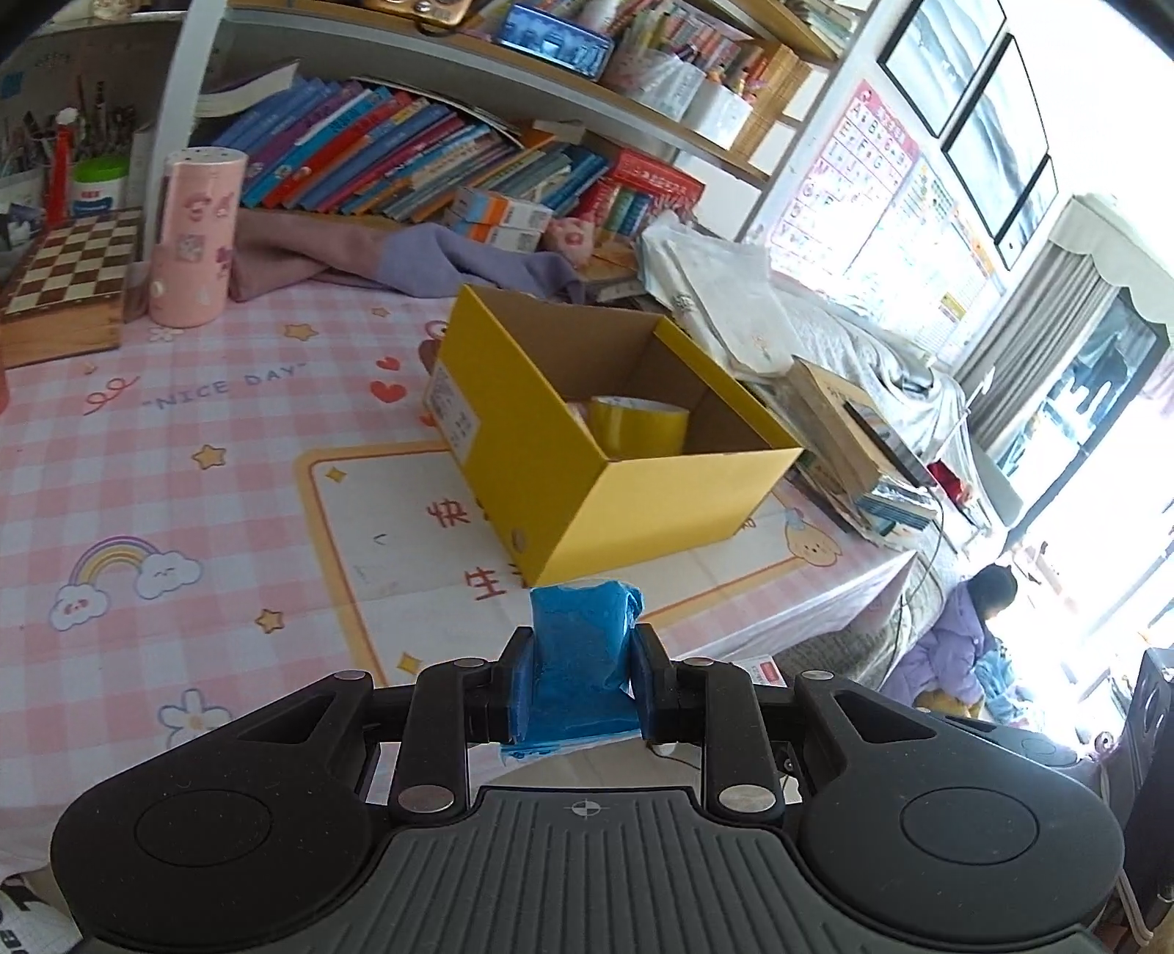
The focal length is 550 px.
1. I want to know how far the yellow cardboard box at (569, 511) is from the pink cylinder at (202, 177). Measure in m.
Roughly 0.421 metres
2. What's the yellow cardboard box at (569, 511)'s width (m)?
Roughly 0.286 metres
